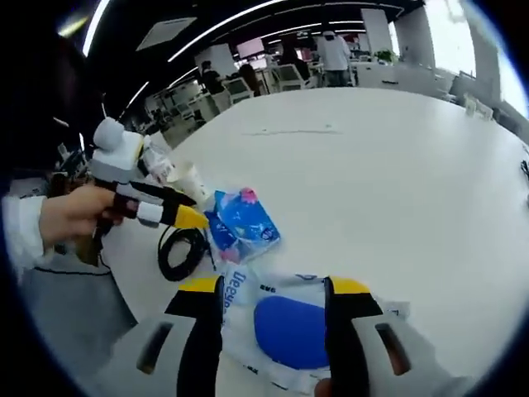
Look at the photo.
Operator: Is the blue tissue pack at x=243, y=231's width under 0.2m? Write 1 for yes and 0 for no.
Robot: 1
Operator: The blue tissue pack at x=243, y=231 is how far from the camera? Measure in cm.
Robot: about 25.3cm
